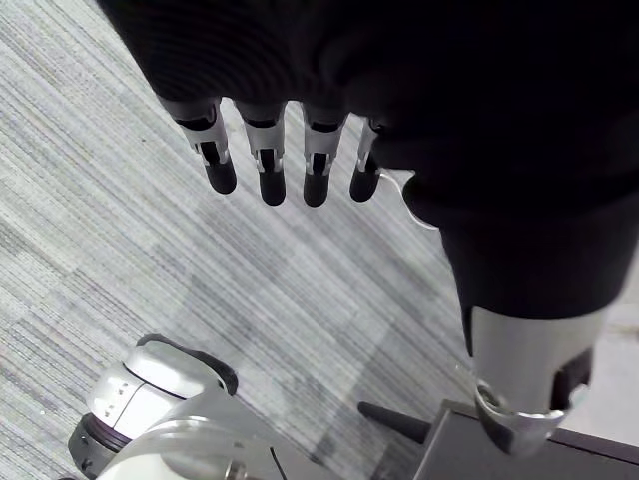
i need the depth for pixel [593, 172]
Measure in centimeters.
4.2 centimeters
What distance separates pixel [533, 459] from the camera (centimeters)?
29.9 centimeters
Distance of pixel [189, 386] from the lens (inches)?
11.7 inches
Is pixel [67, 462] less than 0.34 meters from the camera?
No
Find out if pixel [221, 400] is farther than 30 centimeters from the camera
No
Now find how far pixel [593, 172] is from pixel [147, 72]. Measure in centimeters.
8.3 centimeters
